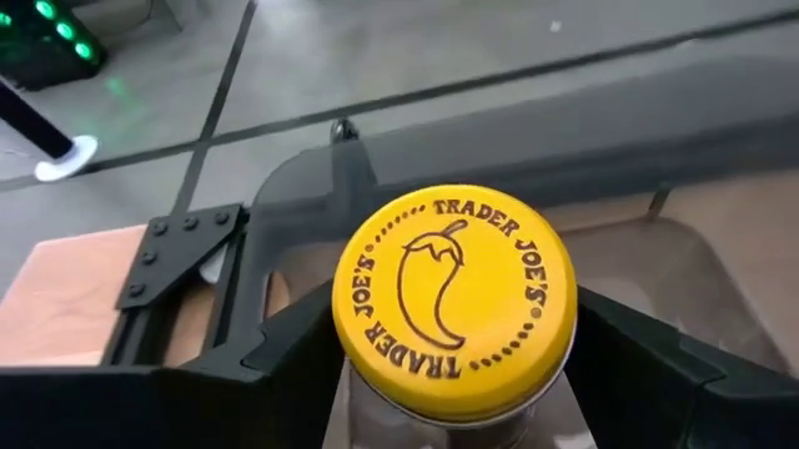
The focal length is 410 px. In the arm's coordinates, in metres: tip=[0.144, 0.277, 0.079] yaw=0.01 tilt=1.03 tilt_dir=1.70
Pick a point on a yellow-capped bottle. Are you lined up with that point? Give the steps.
Yellow-capped bottle: at (452, 299)
Spot straight below the gripper: (440, 298)
Error right in the picture ≈ 0.006 m
Error up in the picture ≈ -0.018 m
Picture right, in the arm's axes = (cos(yaw), sin(yaw)) = (cos(0.01), sin(0.01)) = (1.000, 0.010)
Picture up, in the arm's axes = (-sin(yaw), cos(yaw)) = (-0.010, 1.000)
Move = error right × picture right + error up × picture up = 0.006 × (1.000, 0.010) + (-0.018) × (-0.010, 1.000) = (0.006, -0.018) m
Target = tip + move = (0.144, 0.277) + (0.006, -0.018) = (0.150, 0.259) m
Length of the move = √(0.006² + (-0.018)²) = 0.019 m
Lined up (within 0.02 m)? 0.019 < 0.02, so yes
